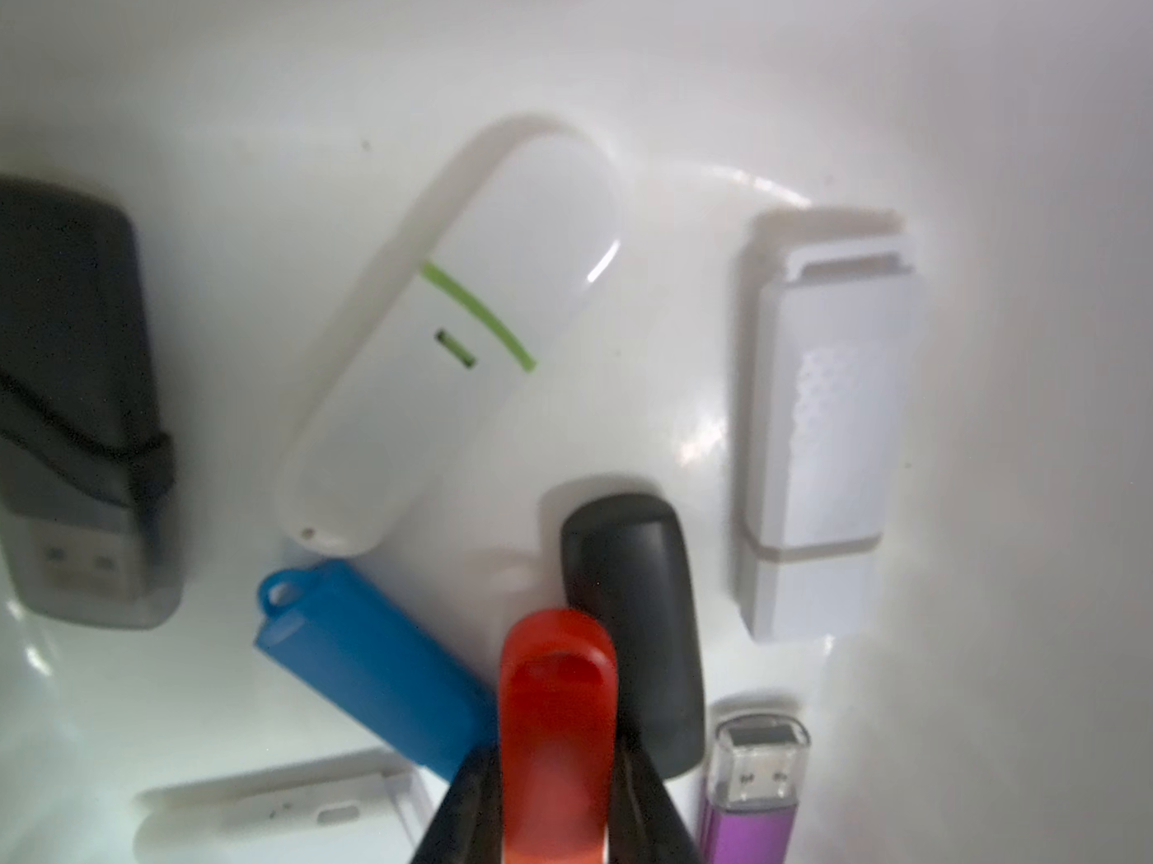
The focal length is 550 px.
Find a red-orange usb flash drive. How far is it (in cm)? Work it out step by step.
Location: (555, 719)
Edge pixels: (501, 765), (612, 765)
Size in pixels = 612 − 501 = 111 px
Real size ≈ 1.7 cm
Distance = focal length × real size / size in pixels = 550 × 1.7 / 111 = 8.4 cm
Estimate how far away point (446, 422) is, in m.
0.073
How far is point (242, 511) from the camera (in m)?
0.084
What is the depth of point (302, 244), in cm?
6.7
